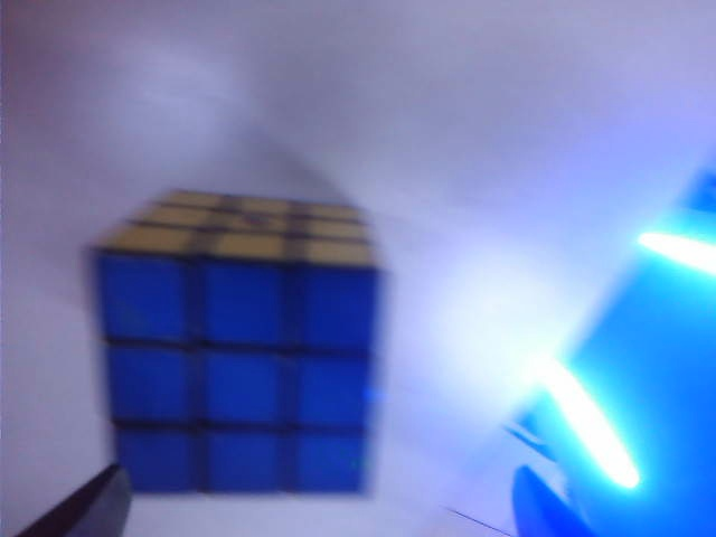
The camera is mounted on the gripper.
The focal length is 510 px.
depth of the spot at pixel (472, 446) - 191 mm.
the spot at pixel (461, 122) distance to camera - 152 mm.
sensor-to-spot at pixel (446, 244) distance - 164 mm.
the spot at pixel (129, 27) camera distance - 135 mm.
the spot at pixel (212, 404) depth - 110 mm.
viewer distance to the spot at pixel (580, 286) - 173 mm.
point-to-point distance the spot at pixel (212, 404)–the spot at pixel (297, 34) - 99 mm.
